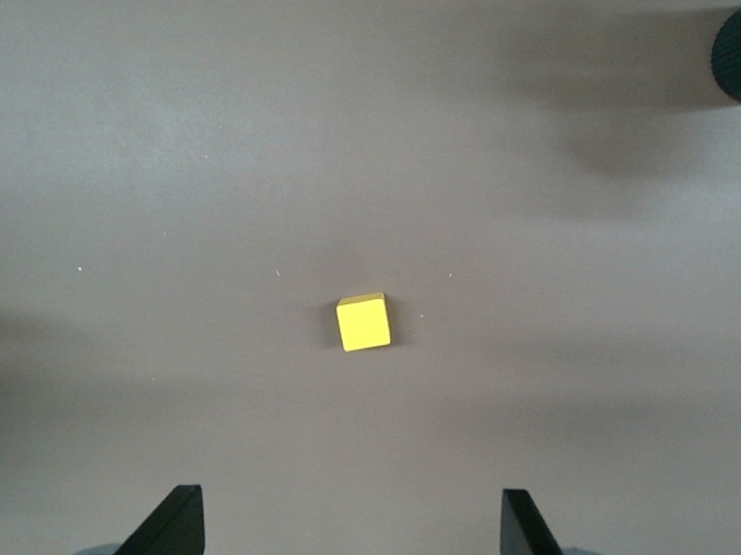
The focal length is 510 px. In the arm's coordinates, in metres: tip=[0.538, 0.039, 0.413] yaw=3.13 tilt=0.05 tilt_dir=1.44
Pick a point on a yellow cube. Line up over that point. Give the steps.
Yellow cube: at (363, 314)
Spot straight below the gripper: (379, 315)
Offset right in the image ≈ -0.016 m
Offset up in the image ≈ 0.001 m
Image right, in the arm's axes = (cos(yaw), sin(yaw)) = (cos(3.13), sin(3.13)) = (-1.000, 0.012)
Image up, in the arm's axes = (-sin(yaw), cos(yaw)) = (-0.012, -1.000)
Move = offset right × image right + offset up × image up = -0.016 × (-1.000, 0.012) + 0.001 × (-0.012, -1.000) = (0.016, -0.001) m
Goal = tip + move = (0.538, 0.039) + (0.016, -0.001) = (0.554, 0.038) m
Length of the move = √(0.016² + (-0.001)²) = 0.016 m
Lined up to begin with (within 0.02 m)? 0.016 < 0.02, so yes
